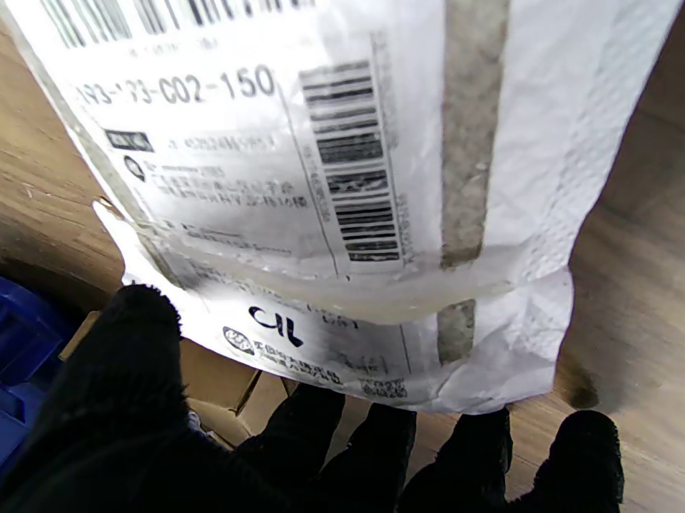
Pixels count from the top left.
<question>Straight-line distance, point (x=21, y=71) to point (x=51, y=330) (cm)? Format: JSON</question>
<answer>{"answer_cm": 15.2}</answer>
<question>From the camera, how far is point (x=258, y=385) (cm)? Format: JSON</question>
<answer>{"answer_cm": 18.2}</answer>
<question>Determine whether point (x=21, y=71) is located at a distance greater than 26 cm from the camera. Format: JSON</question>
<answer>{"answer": false}</answer>
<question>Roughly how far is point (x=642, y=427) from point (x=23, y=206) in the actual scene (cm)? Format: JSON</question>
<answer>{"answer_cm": 25.6}</answer>
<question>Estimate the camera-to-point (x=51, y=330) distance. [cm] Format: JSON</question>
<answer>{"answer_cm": 21.3}</answer>
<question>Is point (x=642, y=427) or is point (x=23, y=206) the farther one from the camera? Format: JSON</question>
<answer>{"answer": "point (x=23, y=206)"}</answer>
